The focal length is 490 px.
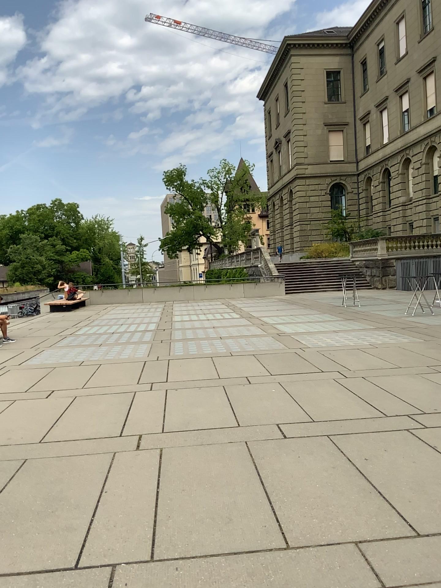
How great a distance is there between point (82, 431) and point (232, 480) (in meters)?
1.81

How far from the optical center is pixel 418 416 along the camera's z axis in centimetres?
478

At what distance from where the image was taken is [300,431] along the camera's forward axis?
4457 millimetres

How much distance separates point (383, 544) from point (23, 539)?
206 centimetres

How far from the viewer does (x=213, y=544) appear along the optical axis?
272 cm

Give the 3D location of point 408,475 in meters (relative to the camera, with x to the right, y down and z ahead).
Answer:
(1.33, 1.30, 3.48)

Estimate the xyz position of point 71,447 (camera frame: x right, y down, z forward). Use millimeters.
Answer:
(-1312, 1359, 4273)

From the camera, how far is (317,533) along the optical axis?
279cm

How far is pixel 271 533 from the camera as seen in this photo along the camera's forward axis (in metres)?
2.81

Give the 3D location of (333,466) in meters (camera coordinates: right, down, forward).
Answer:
(0.84, 1.31, 3.69)

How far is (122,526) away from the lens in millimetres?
2953

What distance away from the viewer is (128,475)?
3656 mm

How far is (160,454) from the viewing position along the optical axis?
4.03m

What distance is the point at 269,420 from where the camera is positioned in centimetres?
478
